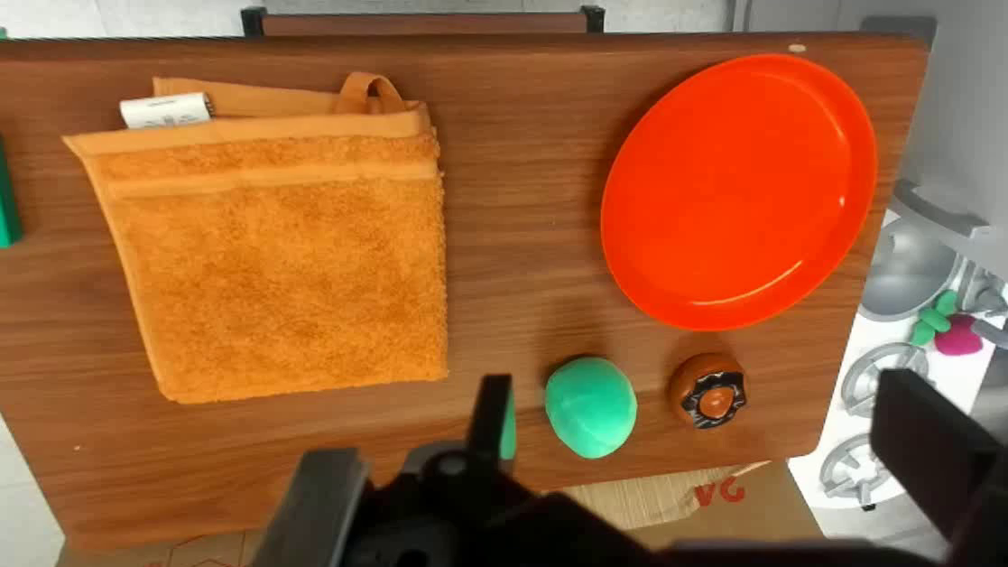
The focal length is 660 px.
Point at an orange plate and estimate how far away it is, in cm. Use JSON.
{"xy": [739, 190], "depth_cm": 43.9}
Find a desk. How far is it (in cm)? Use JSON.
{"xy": [523, 199], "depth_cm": 41.2}
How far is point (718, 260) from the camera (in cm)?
46.4
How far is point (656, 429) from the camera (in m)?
0.544
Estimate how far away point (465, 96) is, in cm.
37.3
